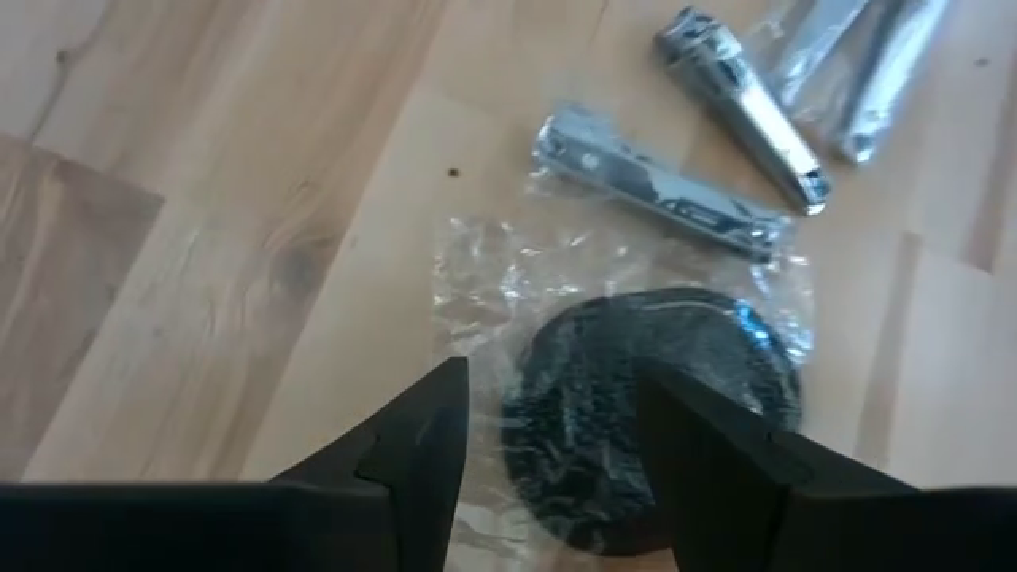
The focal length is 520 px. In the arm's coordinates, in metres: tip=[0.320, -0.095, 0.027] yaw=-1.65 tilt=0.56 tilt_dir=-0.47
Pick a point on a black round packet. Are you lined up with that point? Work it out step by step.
Black round packet: at (582, 401)
Going straight down, the gripper lands at: (517, 379)
Gap right in the image: about 0.018 m
Gap up in the image: about -0.006 m
Image right, in the arm's axes = (cos(yaw), sin(yaw)) = (cos(-1.65), sin(-1.65)) = (-0.079, -0.997)
Image up, in the arm's axes = (-sin(yaw), cos(yaw)) = (0.997, -0.079)
Move = gap right * image right + gap up * image up = 0.018 * (-0.079, -0.997) + (-0.006) * (0.997, -0.079) = (-0.007, -0.017) m
Goal = tip + move = (0.320, -0.095) + (-0.007, -0.017) = (0.313, -0.112) m
Distance to move = sqrt((-0.007)^2 + (-0.017)^2) = 0.018 m
Lined up (within 0.02 m)? 0.018 < 0.02, so yes
